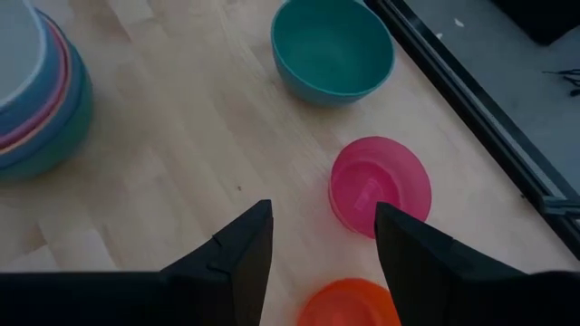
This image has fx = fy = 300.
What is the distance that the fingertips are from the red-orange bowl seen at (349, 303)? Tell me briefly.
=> Estimated at 25.3 cm.
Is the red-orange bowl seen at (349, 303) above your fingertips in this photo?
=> No.
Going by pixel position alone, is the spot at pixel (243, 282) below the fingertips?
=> Yes.
